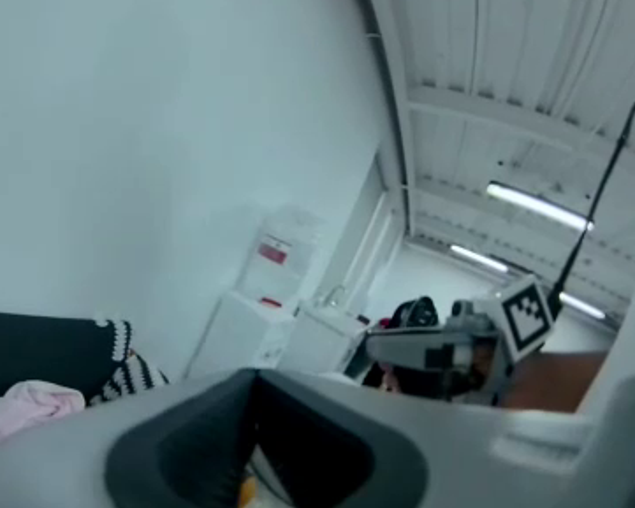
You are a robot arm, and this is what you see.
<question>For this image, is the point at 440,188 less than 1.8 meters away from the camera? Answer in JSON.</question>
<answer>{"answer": false}</answer>
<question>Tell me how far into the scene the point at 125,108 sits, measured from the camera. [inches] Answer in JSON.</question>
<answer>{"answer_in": 23.5}</answer>
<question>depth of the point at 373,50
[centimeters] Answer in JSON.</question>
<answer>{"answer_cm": 195.1}</answer>
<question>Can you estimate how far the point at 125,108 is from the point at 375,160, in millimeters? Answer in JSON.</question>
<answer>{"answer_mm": 3234}</answer>
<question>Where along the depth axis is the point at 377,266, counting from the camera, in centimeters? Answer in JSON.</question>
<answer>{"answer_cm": 532.5}</answer>
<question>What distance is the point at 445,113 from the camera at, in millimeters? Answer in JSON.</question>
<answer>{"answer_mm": 2305}</answer>
